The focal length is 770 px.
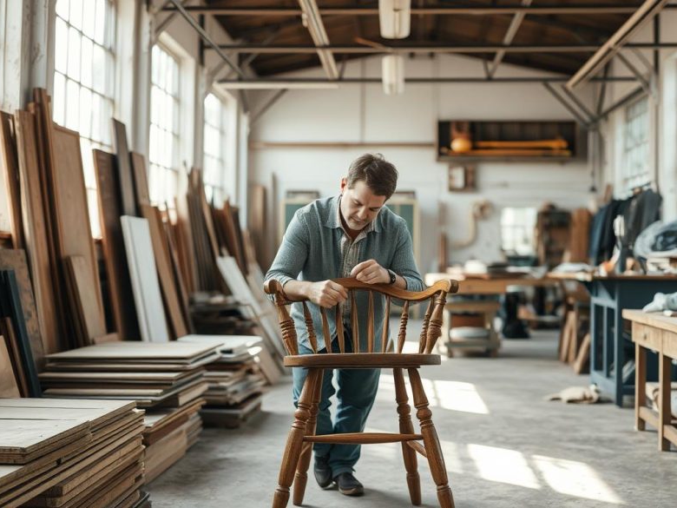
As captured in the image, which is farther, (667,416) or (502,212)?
(502,212)

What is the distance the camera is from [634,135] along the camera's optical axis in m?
12.2

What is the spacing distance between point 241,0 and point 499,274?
486cm

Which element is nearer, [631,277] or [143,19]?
[631,277]

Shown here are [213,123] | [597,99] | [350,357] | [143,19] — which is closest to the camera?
[350,357]

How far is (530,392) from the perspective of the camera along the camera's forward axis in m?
6.47

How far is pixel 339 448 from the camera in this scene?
11.6 feet

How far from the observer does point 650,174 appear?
429 inches

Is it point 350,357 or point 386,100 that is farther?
point 386,100

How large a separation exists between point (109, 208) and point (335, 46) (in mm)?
4302

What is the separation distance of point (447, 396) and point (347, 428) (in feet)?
9.89

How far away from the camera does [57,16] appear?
6089 mm

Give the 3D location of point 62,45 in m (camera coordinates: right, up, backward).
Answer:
(-2.20, 1.66, -6.20)

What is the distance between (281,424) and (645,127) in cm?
880

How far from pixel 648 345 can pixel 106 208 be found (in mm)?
3839

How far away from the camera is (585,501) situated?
3385 millimetres

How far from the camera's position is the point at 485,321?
369 inches

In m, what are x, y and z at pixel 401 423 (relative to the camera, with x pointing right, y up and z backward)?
(0.26, -0.70, -3.15)

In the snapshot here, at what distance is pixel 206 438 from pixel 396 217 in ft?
7.24

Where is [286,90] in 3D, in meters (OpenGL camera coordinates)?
(-0.98, 3.10, -14.60)

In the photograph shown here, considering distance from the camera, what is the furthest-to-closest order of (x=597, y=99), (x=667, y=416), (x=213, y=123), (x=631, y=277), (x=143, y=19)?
1. (x=597, y=99)
2. (x=213, y=123)
3. (x=143, y=19)
4. (x=631, y=277)
5. (x=667, y=416)

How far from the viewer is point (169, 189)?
30.1 ft

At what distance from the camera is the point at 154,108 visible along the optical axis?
8722 mm
